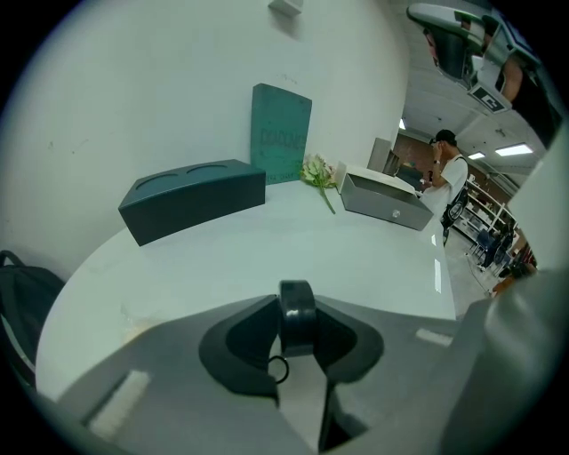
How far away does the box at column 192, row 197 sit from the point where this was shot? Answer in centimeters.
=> 17.4 cm.
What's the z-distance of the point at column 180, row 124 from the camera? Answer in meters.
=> 0.192 m.
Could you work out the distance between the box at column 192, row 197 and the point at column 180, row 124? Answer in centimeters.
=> 18.8 cm.
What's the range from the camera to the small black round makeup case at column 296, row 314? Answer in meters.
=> 0.084 m.
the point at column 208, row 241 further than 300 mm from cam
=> No.
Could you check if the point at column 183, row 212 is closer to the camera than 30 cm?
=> Yes.
